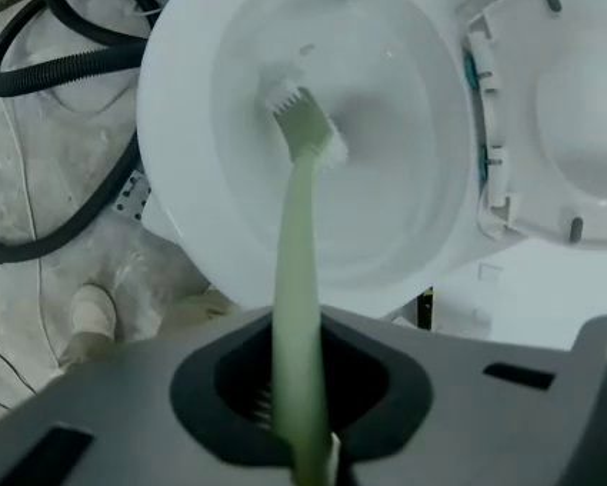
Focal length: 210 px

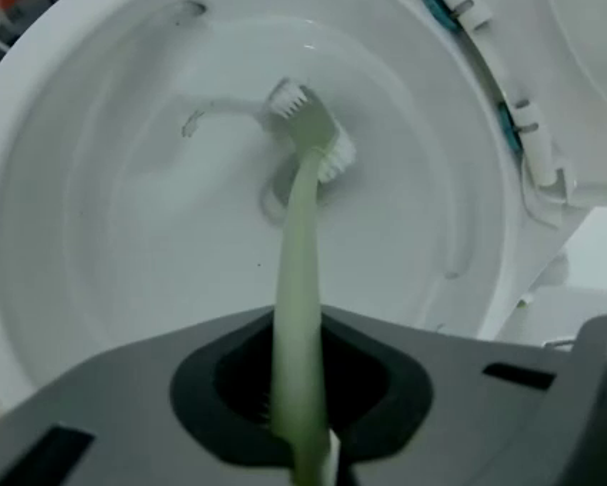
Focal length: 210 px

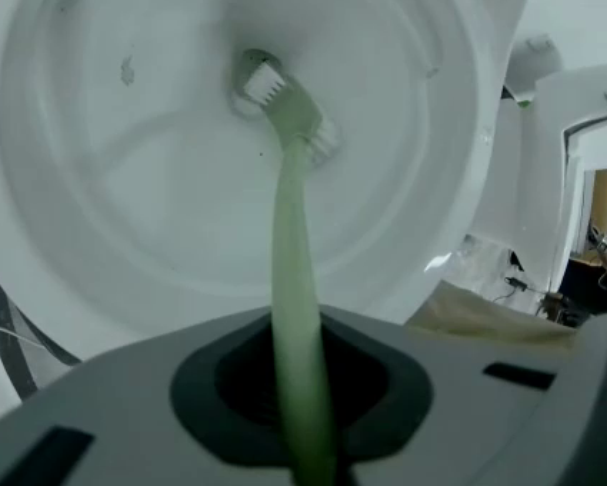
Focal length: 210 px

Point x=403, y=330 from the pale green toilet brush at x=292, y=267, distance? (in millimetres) 55 mm
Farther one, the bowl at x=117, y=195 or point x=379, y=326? the bowl at x=117, y=195
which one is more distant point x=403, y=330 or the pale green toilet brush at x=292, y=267 the pale green toilet brush at x=292, y=267
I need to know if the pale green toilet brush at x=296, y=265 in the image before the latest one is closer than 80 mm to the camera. no
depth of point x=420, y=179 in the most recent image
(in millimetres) 180 mm
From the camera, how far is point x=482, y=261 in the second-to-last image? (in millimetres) 179 mm
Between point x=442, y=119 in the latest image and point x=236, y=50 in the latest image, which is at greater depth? point x=236, y=50 in the latest image
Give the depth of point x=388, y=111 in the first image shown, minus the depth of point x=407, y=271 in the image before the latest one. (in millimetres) 74 mm
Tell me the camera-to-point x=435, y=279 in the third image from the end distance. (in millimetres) 252 mm
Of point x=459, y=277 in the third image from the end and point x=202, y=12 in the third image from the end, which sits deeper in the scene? point x=459, y=277 in the third image from the end
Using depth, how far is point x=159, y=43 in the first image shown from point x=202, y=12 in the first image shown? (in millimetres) 31 mm
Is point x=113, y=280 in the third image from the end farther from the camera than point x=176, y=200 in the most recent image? yes
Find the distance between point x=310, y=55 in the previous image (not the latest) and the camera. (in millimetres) 152 mm
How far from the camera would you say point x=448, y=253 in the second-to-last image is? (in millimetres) 216 mm
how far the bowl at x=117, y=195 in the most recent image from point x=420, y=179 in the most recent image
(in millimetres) 255 mm
